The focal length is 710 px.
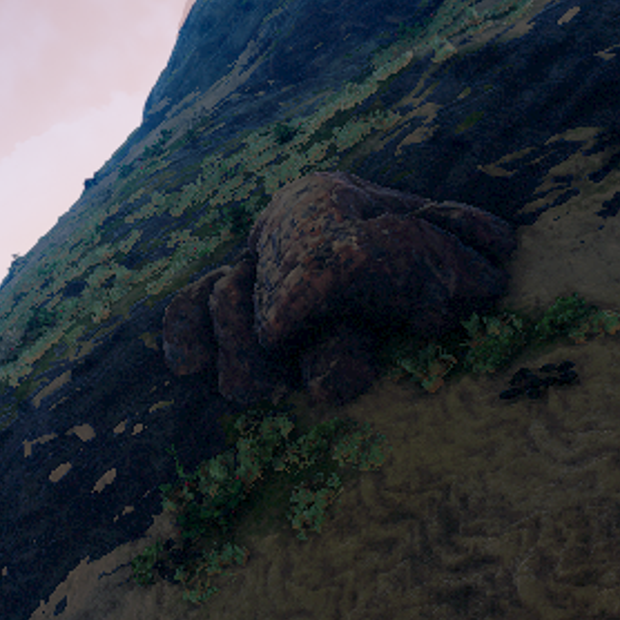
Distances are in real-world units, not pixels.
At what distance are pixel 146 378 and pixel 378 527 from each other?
6.35 m

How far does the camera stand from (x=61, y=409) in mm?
13095

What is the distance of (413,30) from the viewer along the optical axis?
2260cm

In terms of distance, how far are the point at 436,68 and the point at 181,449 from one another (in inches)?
392

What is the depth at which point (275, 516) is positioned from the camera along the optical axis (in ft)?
28.9

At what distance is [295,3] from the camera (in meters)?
30.1

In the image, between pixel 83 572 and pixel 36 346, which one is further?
pixel 36 346

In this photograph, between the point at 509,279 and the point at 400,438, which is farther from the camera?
the point at 509,279

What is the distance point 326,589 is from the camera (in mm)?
7145

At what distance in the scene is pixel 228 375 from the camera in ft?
37.0

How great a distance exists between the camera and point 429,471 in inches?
311

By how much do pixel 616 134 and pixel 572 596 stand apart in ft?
27.3

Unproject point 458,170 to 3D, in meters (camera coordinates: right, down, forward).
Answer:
(2.46, -2.44, 12.80)

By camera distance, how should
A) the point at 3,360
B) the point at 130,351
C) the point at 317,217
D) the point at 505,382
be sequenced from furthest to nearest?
the point at 3,360, the point at 130,351, the point at 317,217, the point at 505,382

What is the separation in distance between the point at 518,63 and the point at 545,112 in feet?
6.26

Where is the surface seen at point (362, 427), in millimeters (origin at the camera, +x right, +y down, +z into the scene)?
(583, 1445, 9228)

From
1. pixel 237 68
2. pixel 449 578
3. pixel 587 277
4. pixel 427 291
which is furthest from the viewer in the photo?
pixel 237 68

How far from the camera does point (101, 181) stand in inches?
1299

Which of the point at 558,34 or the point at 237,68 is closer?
the point at 558,34

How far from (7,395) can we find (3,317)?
6814 millimetres

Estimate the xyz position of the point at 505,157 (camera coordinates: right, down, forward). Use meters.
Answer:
(3.14, -2.58, 12.44)

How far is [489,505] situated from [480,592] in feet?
3.71

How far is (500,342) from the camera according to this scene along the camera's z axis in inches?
351
